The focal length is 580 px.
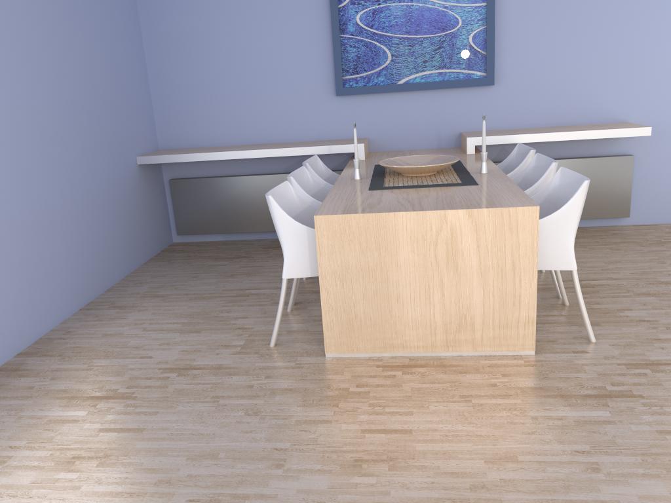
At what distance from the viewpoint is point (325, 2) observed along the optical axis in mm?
4589

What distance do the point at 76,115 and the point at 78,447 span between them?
2366 mm

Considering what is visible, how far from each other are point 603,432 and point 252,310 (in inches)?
81.7

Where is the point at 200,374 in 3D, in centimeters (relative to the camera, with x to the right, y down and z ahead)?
(-65, 59, 278)

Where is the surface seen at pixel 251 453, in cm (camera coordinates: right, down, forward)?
(-31, 75, 216)

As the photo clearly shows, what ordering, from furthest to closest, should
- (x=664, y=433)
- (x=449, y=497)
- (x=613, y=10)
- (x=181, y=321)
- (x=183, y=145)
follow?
(x=183, y=145)
(x=613, y=10)
(x=181, y=321)
(x=664, y=433)
(x=449, y=497)

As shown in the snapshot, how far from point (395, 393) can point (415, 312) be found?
0.43 meters

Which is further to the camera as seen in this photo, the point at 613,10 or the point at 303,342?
the point at 613,10

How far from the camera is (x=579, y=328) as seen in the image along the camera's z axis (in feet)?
9.81

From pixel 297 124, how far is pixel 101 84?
1540 mm

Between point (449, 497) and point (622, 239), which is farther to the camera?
point (622, 239)

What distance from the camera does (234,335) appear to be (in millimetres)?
3202

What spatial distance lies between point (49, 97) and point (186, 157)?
4.00 ft

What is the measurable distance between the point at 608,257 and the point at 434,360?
1.99m

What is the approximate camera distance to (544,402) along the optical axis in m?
2.35

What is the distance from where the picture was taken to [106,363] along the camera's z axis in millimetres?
2980

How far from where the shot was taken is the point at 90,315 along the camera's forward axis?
3.66 m

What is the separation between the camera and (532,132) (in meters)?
4.34

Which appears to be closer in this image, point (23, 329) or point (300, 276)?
point (300, 276)

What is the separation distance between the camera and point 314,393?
254cm

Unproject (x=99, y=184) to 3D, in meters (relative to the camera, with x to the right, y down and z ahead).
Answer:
(-1.65, -0.47, 4.07)

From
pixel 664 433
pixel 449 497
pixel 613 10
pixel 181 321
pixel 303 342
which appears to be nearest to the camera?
pixel 449 497

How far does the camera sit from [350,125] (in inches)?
191
